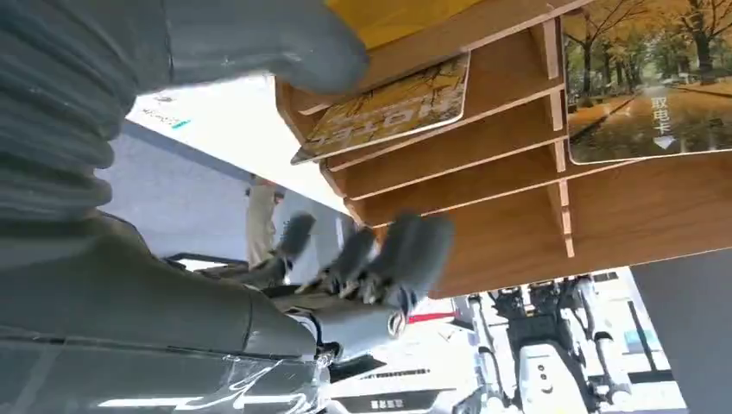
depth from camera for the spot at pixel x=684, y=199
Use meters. 0.224 meters
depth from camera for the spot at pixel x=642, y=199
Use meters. 0.233 meters
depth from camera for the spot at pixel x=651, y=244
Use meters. 0.224 meters
